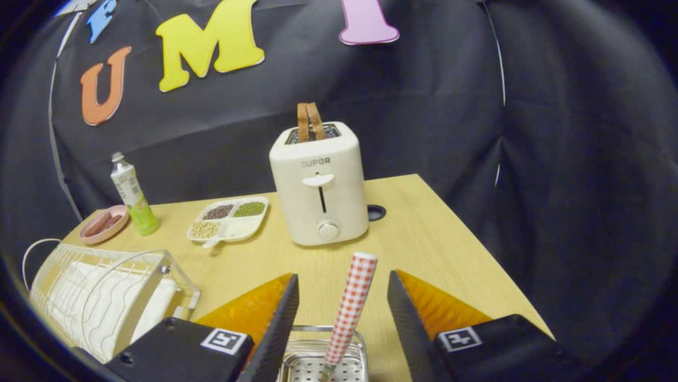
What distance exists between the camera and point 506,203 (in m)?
0.635

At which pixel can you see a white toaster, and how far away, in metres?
(319, 185), 0.279 metres

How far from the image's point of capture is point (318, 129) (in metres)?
0.340

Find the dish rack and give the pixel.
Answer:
[102,296]

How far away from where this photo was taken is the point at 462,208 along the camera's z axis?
2.390 feet

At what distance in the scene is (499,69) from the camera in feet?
1.666

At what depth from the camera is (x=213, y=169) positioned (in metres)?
0.609

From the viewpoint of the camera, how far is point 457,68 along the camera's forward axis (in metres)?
0.522

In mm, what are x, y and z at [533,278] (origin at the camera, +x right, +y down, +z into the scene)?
(589, 315, 485)

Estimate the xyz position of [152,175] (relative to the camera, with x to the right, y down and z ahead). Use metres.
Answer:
(-0.609, -0.050, 0.593)

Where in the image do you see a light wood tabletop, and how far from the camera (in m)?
(426,244), 0.326 m

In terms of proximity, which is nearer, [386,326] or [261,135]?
[386,326]

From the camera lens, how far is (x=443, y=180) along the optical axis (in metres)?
0.678

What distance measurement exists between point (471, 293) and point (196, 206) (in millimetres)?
627

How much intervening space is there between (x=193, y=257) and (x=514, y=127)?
2.843 ft

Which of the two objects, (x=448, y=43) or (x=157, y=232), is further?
(x=448, y=43)

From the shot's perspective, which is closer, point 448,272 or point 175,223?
point 448,272

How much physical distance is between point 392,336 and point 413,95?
0.610m

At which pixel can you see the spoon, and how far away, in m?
(349,307), 0.118 m

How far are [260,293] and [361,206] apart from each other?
233mm

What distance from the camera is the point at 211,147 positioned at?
0.582 metres
